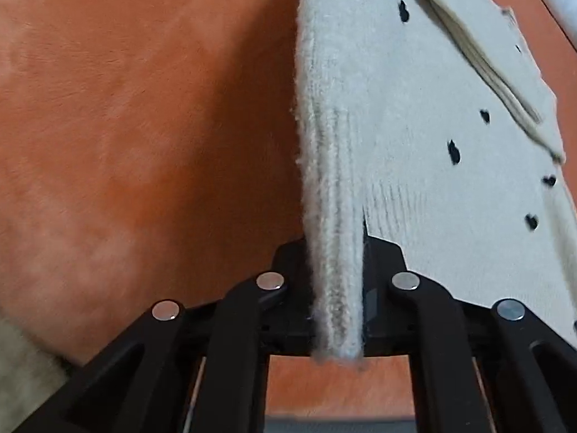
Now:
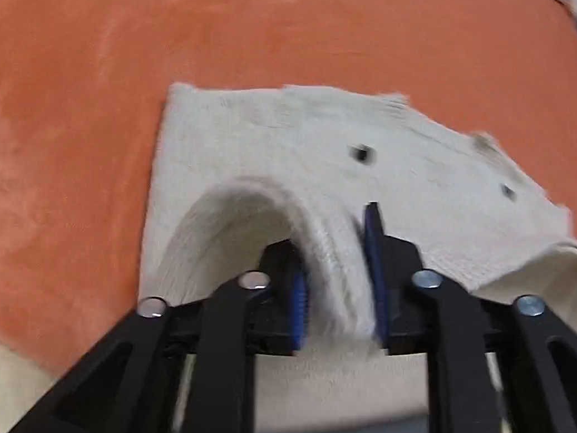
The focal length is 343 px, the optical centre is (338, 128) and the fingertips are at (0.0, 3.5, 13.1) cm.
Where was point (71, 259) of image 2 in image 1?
[43, 129]
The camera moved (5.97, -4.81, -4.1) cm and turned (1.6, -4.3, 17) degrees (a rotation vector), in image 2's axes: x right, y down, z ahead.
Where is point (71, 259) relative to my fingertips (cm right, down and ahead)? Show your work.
In image 1: (43, 129)
Lens distortion: too large to triangulate
Estimated depth ≈ 17.7 cm
Right of the camera ≈ -19.2 cm
Down from the camera ≈ 9.4 cm
From the fingertips = (right, down, depth) - fingertips = (-19.2, 9.4, 17.7) - (0.0, 3.5, 13.1) = (-19.2, 5.9, 4.6) cm
Between the fingers? no
